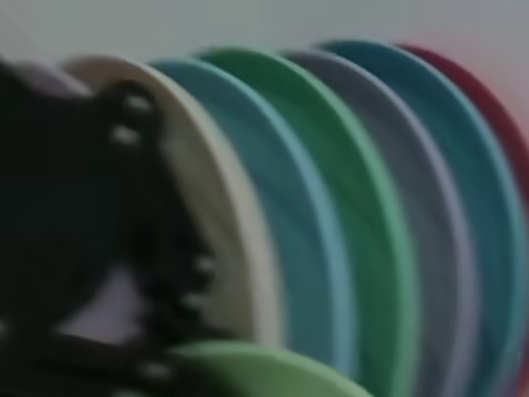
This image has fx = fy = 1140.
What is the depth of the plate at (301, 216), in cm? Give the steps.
Physical size ≈ 12.7 cm
Opposite edges: (212, 66), (355, 367)
Size in pixels = sqrt((355 - 212)^2 + (367 - 66)^2) = 333 px
Depth = focal length * physical size / size in pixels = 1140 * 12.7 / 333 = 43.5 cm
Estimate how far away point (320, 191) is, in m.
0.421
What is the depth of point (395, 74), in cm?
52.9
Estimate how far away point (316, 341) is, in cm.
41.5
